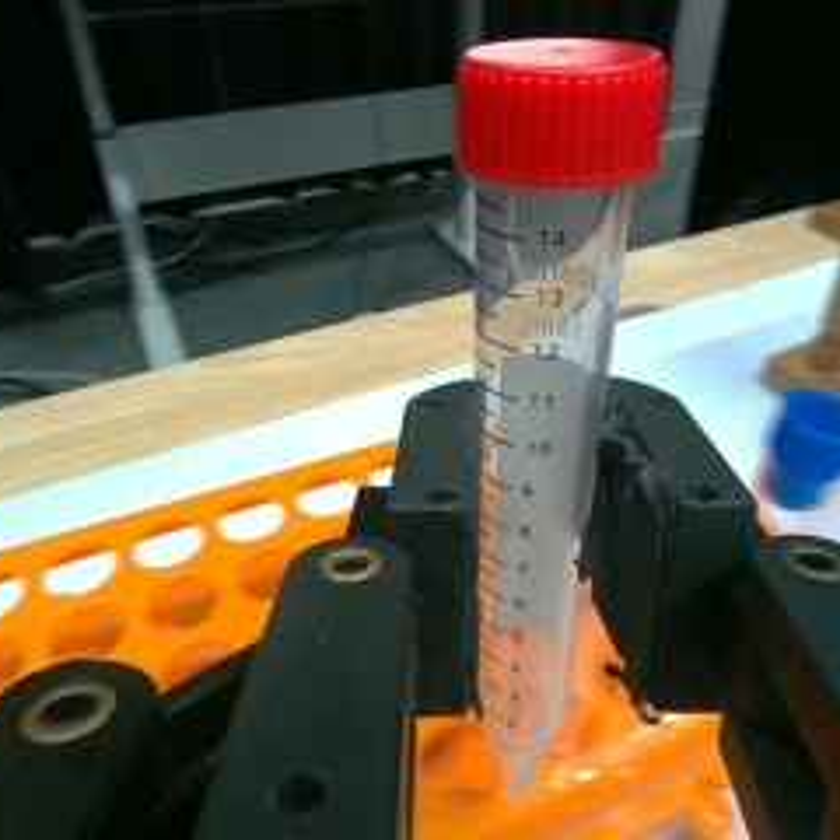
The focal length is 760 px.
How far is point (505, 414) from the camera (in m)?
0.078
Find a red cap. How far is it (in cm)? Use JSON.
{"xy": [561, 96], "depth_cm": 5.8}
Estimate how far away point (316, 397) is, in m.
0.375
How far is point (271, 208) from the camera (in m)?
2.110
